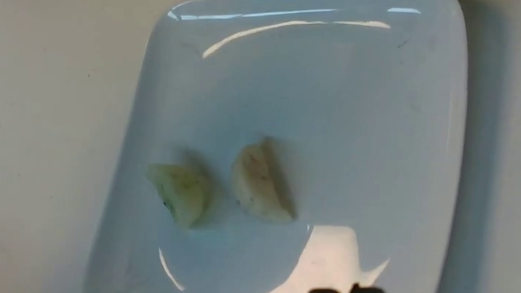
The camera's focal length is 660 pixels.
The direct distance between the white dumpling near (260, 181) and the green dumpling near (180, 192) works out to 5.5 cm.
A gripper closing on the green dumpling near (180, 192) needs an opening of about 3.1 cm.
